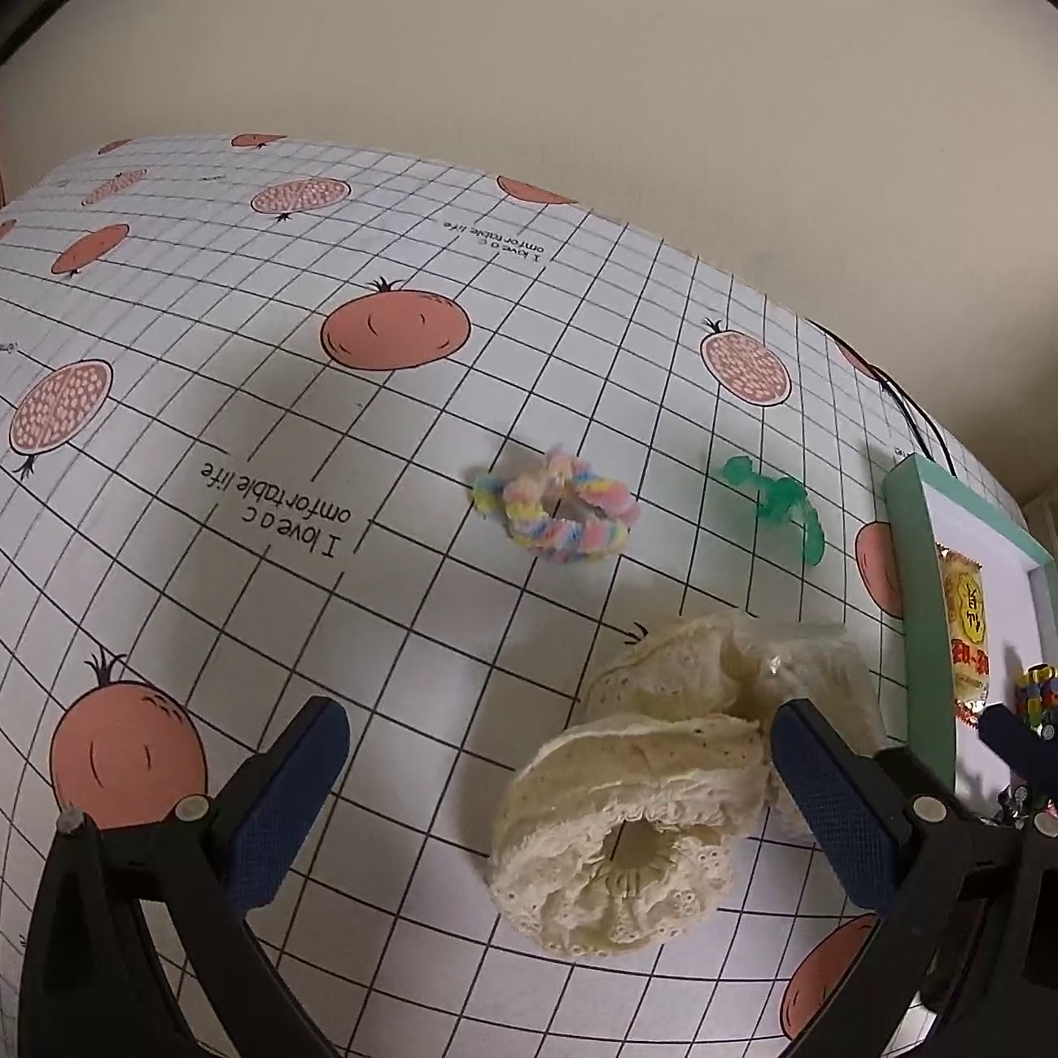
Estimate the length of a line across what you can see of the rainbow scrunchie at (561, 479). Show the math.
Actual size ~ 4.2 cm
Edge pixels: (511, 480), (624, 544)
Size in pixels = sqrt((624 - 511)**2 + (544 - 480)**2) = 130 px
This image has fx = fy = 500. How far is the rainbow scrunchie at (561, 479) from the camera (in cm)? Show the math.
Depth = focal length * actual size / size in pixels = 500 * 4.2 / 130 = 16.2 cm
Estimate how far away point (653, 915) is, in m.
0.119
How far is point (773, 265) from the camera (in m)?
0.360
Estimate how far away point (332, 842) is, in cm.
12.1
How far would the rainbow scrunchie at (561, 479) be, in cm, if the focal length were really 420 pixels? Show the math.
Depth = focal length * actual size / size in pixels = 420 * 4.2 / 130 = 13.6 cm
